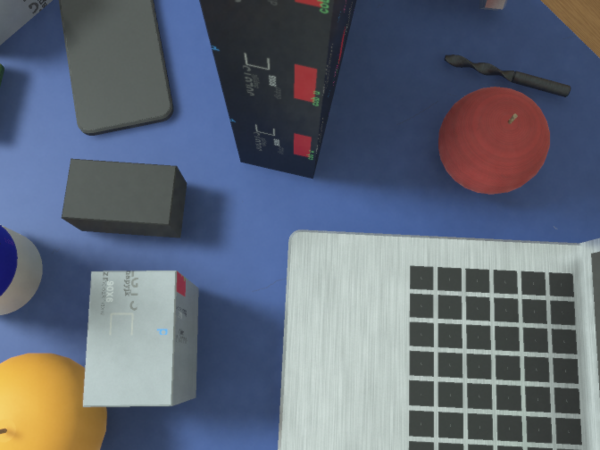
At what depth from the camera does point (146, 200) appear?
396 mm

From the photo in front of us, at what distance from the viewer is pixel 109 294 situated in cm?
34.0

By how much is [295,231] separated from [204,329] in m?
0.092

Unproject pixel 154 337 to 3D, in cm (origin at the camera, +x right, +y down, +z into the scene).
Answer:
(-8.0, 6.2, 33.5)

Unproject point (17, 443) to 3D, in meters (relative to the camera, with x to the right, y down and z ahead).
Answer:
(-0.153, 0.118, 0.328)

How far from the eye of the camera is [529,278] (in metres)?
0.416

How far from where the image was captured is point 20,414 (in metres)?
0.331

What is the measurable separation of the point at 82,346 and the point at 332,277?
177 millimetres

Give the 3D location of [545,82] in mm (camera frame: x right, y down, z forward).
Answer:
(182, -106, 453)

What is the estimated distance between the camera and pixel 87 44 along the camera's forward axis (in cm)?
45.6

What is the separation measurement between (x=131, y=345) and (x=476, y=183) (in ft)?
0.784

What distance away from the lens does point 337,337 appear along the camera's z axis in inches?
16.01

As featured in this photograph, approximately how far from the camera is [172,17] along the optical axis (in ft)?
1.546

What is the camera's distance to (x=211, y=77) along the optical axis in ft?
1.510

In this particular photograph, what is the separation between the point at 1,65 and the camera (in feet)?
1.491

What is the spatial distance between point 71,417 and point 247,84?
8.26 inches
